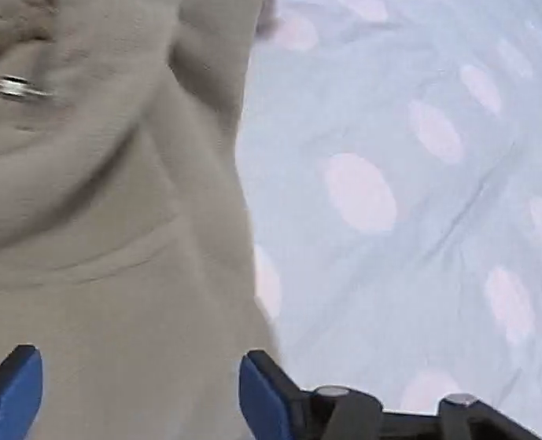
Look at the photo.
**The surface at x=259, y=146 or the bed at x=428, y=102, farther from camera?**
The bed at x=428, y=102 is deeper.

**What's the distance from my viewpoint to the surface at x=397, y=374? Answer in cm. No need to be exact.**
Estimated at 38 cm.

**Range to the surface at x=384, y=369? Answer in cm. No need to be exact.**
It's roughly 38 cm from the lens.

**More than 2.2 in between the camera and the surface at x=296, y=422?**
Yes

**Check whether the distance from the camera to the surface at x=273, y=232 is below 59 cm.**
Yes

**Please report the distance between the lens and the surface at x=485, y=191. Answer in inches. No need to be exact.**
Somewhere near 21 in.

